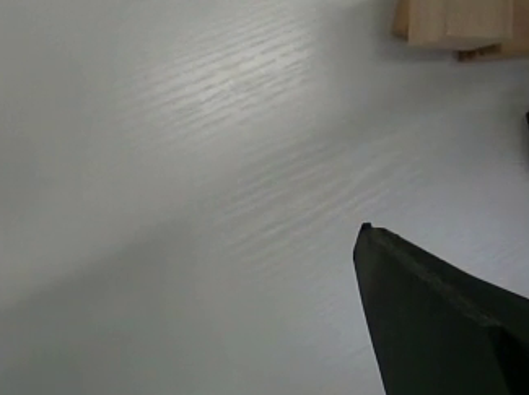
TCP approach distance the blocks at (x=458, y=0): 123 mm
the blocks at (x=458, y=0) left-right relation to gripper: right
